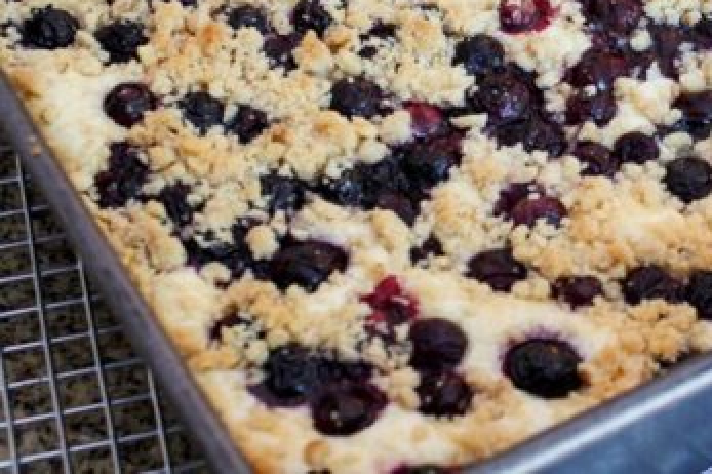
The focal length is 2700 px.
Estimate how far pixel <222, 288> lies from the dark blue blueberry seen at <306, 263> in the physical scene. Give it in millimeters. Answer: around 17mm
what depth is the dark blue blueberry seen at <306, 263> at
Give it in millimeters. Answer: around 516mm
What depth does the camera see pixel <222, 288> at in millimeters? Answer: around 516mm
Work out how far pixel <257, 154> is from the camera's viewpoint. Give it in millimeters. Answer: around 541mm
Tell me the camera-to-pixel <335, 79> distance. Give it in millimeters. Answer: around 560mm
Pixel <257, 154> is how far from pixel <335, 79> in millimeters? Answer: around 28mm
